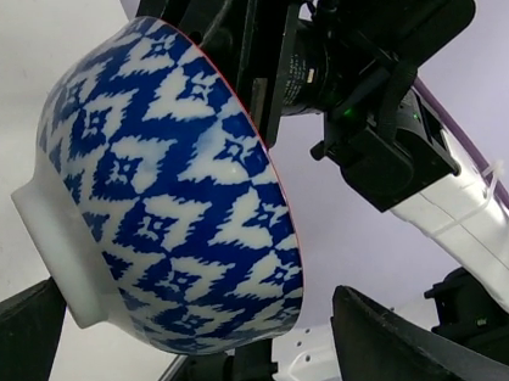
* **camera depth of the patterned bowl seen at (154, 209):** 0.115m
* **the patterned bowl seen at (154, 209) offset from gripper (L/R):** left: 0.009m
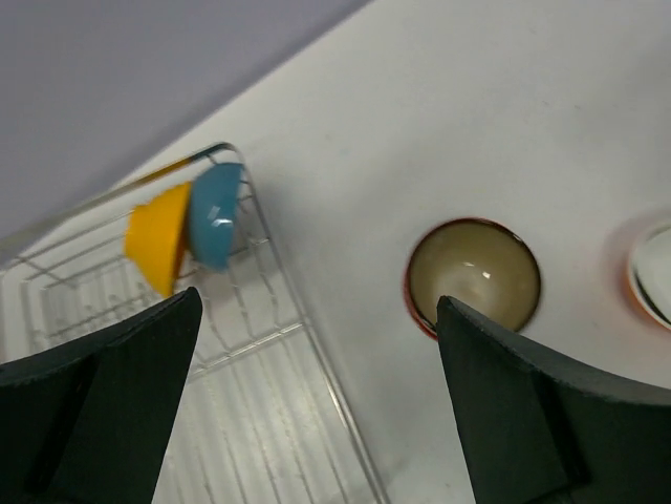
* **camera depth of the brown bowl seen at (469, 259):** 0.394m
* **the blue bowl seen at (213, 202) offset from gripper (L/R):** left: 0.109m
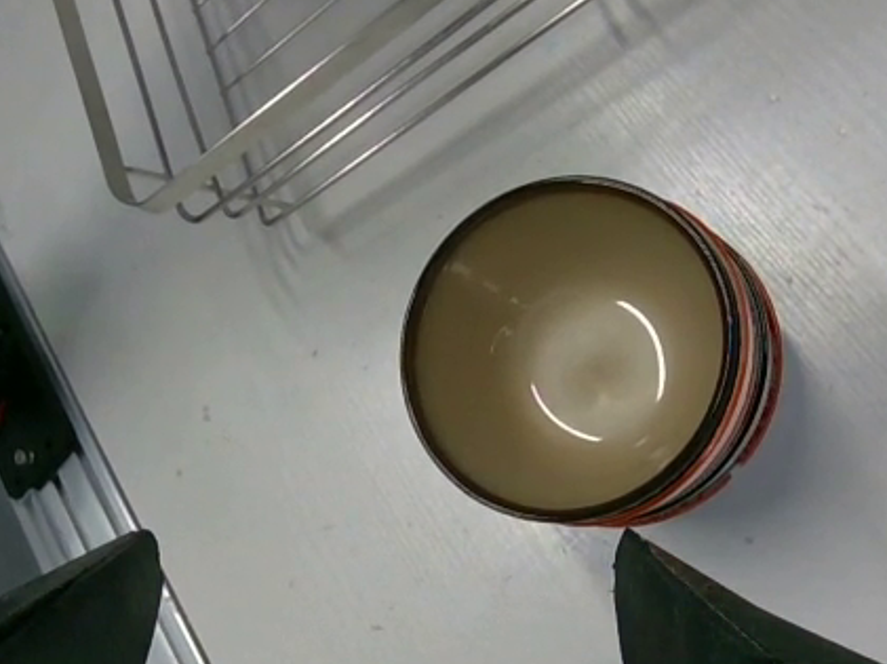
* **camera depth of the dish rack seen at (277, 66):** 0.470m
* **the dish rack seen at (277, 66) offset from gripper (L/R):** left: 0.075m
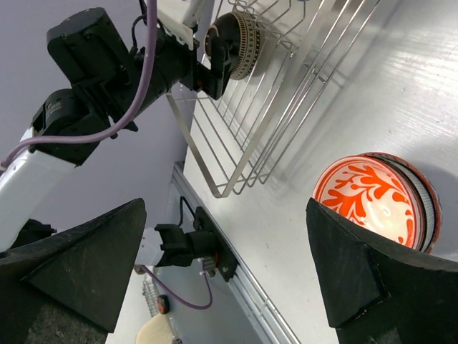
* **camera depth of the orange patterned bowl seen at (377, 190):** 0.289m
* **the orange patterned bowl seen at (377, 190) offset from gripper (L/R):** right: 0.152m
